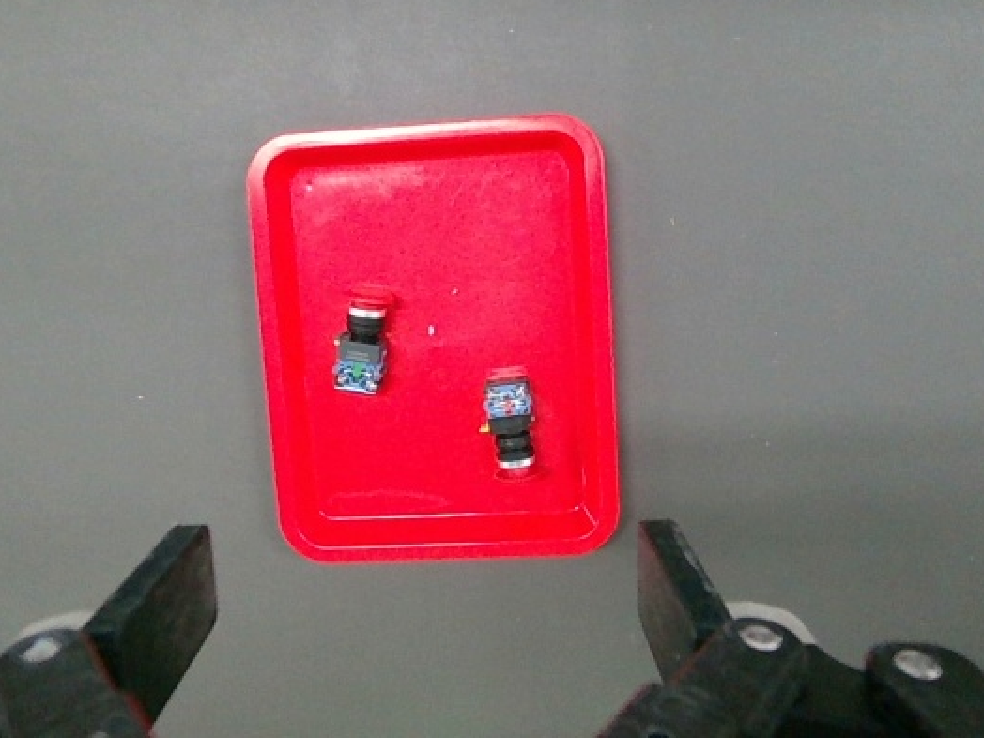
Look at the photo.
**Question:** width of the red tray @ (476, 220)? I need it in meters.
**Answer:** roughly 0.267 meters

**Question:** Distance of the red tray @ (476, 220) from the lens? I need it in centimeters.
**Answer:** roughly 56.2 centimeters

